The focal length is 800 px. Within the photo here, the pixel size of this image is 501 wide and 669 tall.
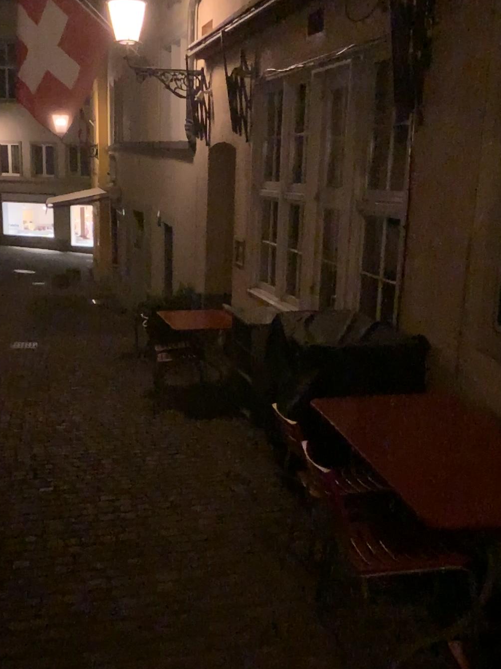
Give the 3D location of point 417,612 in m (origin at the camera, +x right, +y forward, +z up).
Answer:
(0.69, 3.28, -1.15)

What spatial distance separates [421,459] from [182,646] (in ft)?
3.80

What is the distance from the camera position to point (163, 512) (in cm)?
448

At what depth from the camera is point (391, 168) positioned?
4.96 m

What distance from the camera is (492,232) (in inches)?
149

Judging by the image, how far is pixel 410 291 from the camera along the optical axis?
4.83 metres

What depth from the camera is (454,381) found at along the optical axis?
4304mm

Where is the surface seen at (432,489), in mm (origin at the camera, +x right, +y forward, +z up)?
(636, 2810, -544)

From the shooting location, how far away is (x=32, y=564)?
3738 mm

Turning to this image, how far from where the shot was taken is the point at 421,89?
14.9 feet

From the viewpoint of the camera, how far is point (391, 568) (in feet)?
8.94

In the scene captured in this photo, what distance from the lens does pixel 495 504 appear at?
2.71m

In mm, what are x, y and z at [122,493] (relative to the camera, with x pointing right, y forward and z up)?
(-776, 4773, -963)

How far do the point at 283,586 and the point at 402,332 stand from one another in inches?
76.3
